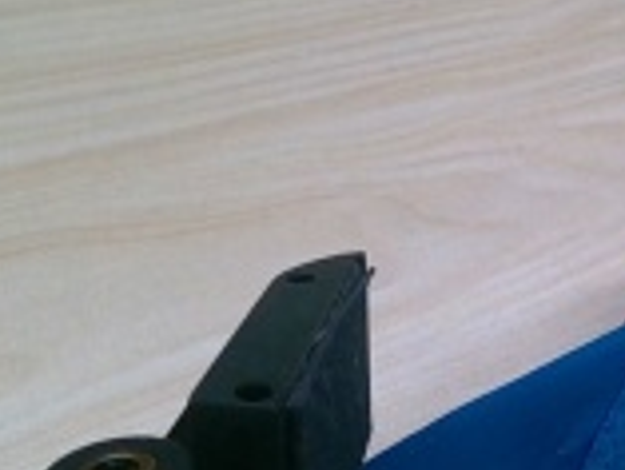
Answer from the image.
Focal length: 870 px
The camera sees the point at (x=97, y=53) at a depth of 239 millimetres.
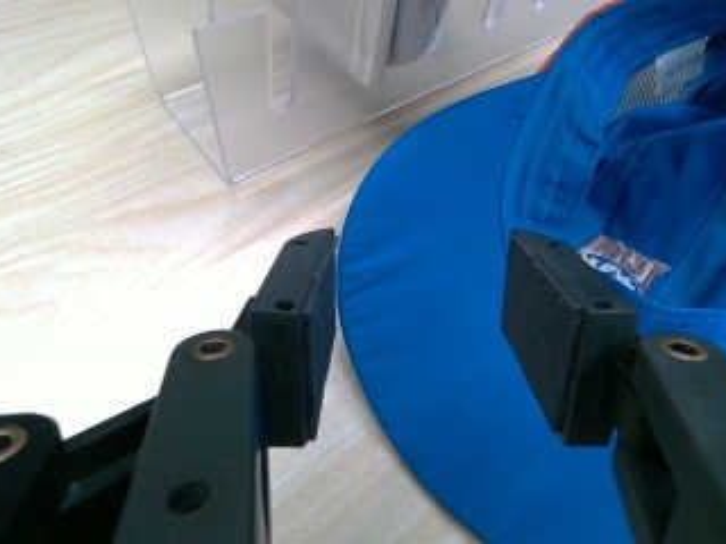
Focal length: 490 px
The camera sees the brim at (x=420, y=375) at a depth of 161 millimetres.
